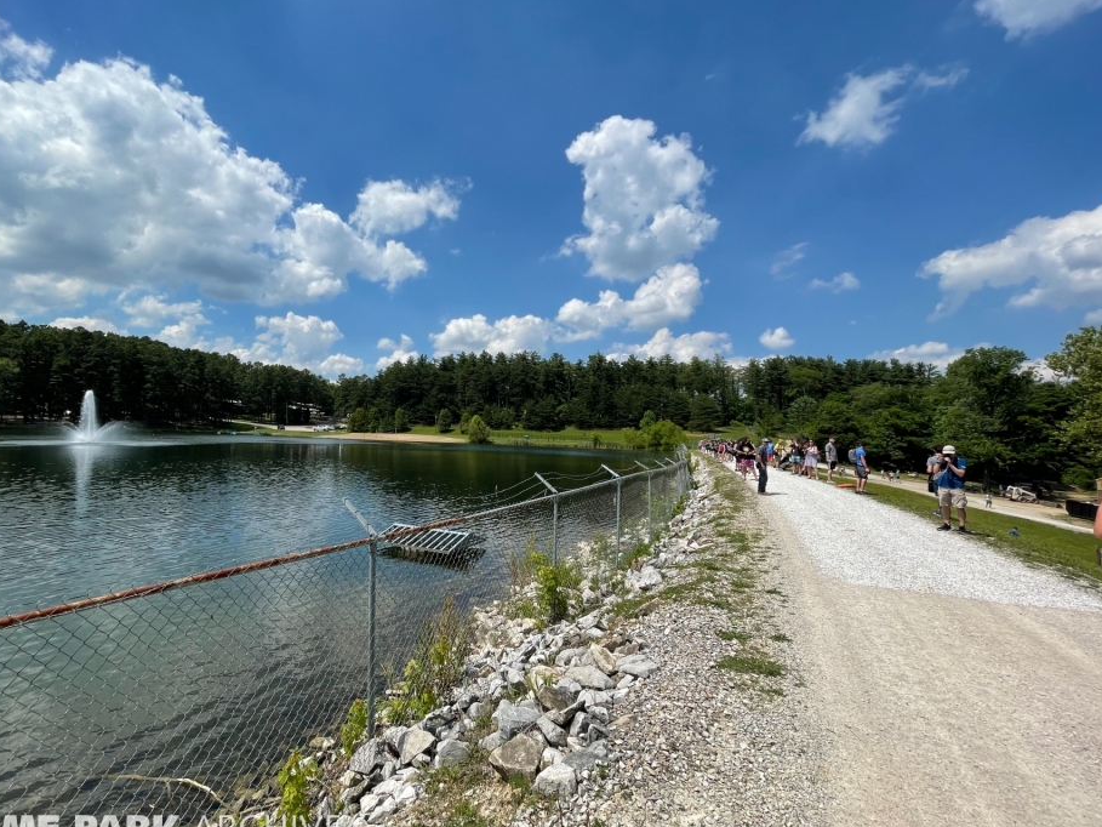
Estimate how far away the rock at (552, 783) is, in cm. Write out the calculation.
Edge pixels: (532, 785), (577, 785)
Actual size ≈ 31.3 cm
Size in the image = 577 - 532 = 45 px
Focal length ≈ 530 px
Distance from the camera = focal length · actual size / size in the image = 530 · 31.3 / 45 = 368.6 cm
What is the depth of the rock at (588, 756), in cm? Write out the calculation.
Edge pixels: (564, 763), (606, 747)
Actual size ≈ 33.6 cm
Size in the image = √((606 - 564)² + (763 - 747)²) = 45 px
Distance from the camera = focal length · actual size / size in the image = 530 · 33.6 / 45 = 395.7 cm
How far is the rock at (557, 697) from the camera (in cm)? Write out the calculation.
Edge pixels: (536, 698), (574, 698)
Actual size ≈ 36.1 cm
Size in the image = 574 - 536 = 38 px
Distance from the camera = focal length · actual size / size in the image = 530 · 36.1 / 38 = 503.5 cm
